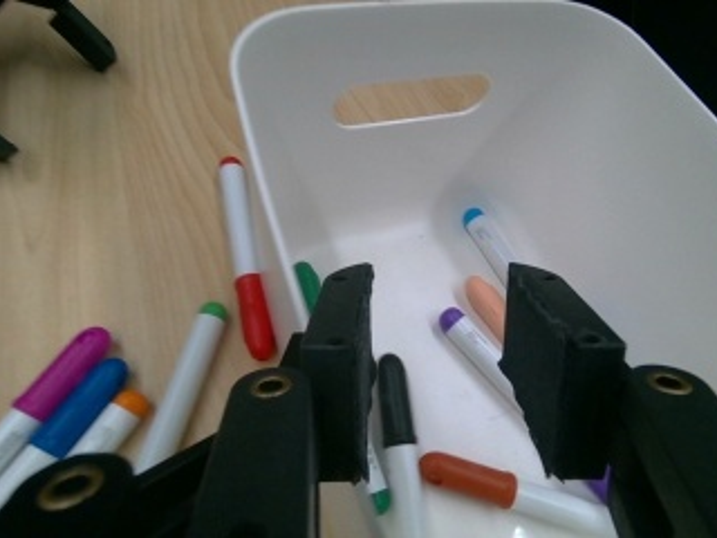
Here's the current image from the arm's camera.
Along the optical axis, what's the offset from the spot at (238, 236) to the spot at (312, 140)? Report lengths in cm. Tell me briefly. Approximately -5.2 centimetres.
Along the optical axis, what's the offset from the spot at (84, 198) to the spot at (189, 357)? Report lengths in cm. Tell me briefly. Approximately -5.4 centimetres.
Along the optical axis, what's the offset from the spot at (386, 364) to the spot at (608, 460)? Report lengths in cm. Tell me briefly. Approximately -18.0 centimetres.
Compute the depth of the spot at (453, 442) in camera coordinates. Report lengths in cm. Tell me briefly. Roughly 24.9 centimetres from the viewpoint.
